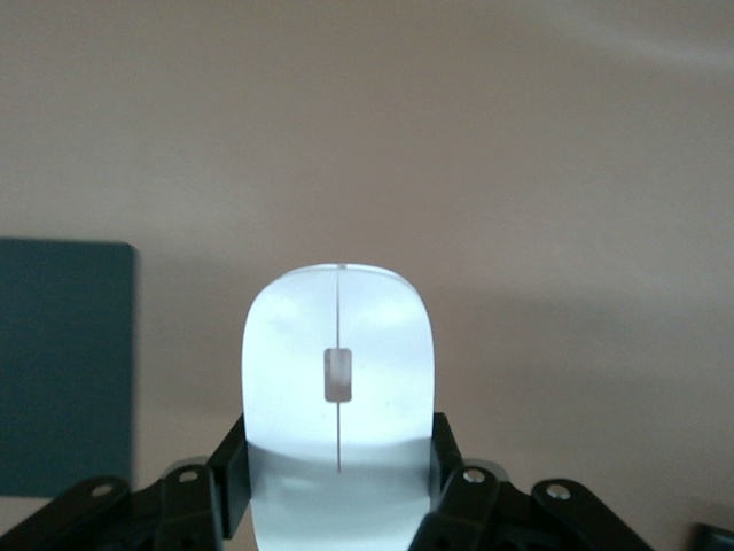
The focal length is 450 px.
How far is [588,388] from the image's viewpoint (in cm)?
34.3

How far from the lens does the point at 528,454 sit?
0.346m

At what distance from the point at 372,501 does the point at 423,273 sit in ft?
0.729

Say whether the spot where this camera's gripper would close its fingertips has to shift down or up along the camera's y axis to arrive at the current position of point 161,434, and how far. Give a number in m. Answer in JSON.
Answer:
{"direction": "down", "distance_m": 0.060}

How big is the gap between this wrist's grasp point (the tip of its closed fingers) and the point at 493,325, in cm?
20.8

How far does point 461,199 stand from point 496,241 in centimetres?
4.2

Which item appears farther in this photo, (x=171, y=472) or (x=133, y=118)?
(x=133, y=118)

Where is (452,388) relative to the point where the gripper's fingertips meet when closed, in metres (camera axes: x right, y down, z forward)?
(0.074, 0.022, 0.180)

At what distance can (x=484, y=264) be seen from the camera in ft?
1.113

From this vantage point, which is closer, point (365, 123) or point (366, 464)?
point (366, 464)

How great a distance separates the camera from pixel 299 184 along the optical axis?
0.339 m

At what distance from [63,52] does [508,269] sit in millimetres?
378

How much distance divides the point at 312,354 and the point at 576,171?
0.950ft

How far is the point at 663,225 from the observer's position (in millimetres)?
334

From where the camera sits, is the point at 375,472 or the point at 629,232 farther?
the point at 629,232

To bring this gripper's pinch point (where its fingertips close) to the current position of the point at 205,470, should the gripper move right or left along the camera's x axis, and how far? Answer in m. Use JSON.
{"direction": "left", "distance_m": 0.033}

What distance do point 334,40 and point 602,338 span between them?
305mm

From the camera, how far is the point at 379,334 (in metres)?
0.124

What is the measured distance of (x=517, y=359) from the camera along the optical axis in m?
0.343

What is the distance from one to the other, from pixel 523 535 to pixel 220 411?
0.293 meters

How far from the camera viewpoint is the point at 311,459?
0.427 ft

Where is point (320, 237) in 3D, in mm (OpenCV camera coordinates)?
(-38, -33, 340)

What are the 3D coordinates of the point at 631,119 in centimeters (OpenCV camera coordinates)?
(19.6, -12.0, 33.1)

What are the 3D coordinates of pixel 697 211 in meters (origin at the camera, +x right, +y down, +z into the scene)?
(0.248, -0.052, 0.333)

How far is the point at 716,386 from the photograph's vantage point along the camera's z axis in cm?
34.1
